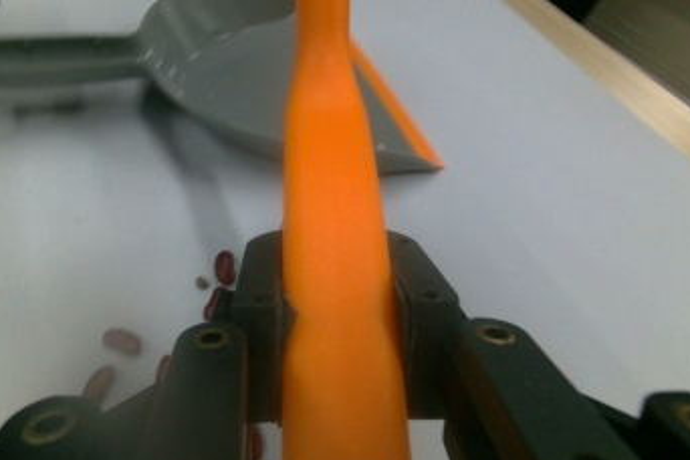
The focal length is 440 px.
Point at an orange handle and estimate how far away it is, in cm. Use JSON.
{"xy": [346, 446], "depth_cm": 7.0}
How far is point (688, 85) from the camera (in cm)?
107.2
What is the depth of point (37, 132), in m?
0.23
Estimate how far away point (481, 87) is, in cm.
30.5
